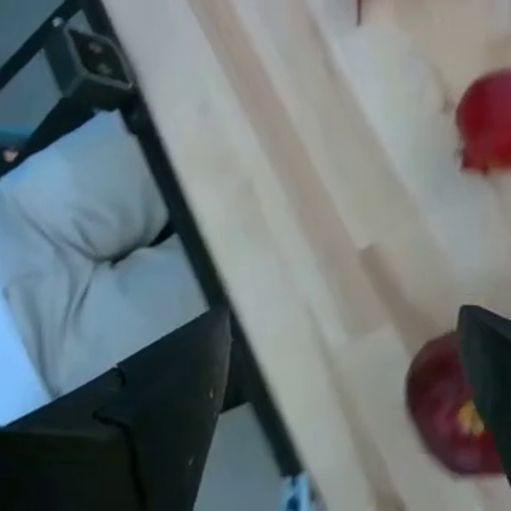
Question: Where would you grab the dark red fruit located at column 507, row 112, its left or right side, to pull it out toward the nearest side edge of the image?
Answer: right

Question: If the dark red fruit located at column 507, row 112 were pushed to the right in the image, would it end up nearer the photo's centre?
Answer: no

Question: Which direction of camera yaw, right or left, would bring the dark red apple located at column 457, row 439 closer to the middle of the image?
Answer: right

Question: If I flick the dark red apple sideways toward whichever left-or-right border of the image is closest, does it go right or left?
Answer: right

Question: If you cropped rows off the top of the photo one at a time, which of the dark red apple or the dark red fruit located at column 507, row 112 would disappear first?
Answer: the dark red fruit

